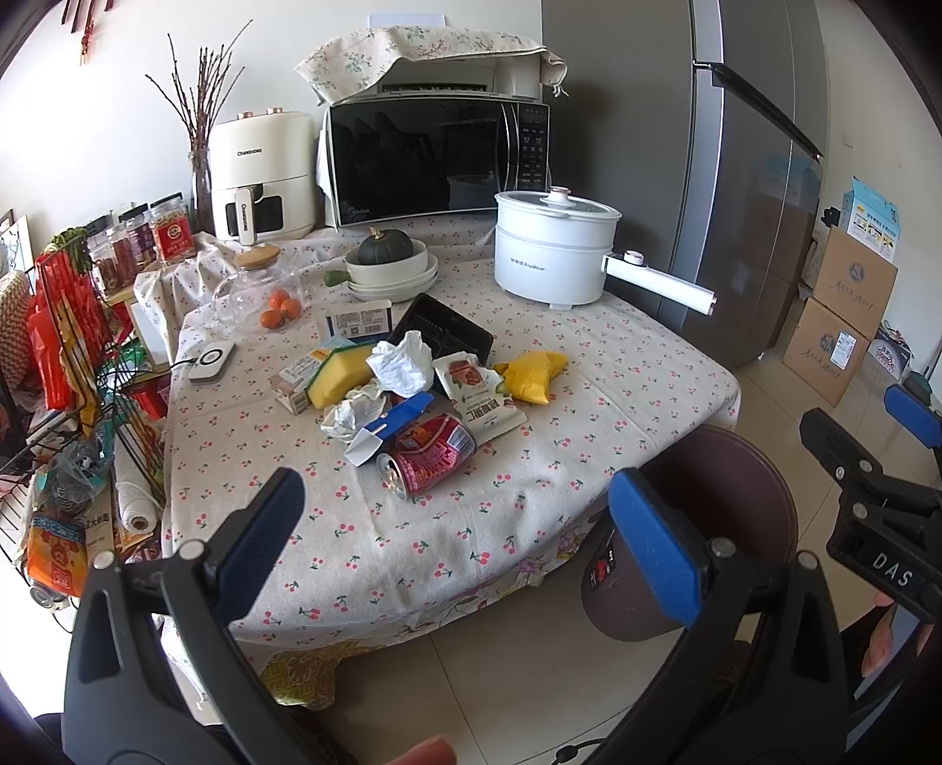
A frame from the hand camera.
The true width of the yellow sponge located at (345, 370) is 41 mm.
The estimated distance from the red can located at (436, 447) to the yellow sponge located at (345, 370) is 117 mm.
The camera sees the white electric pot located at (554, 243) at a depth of 547 mm.
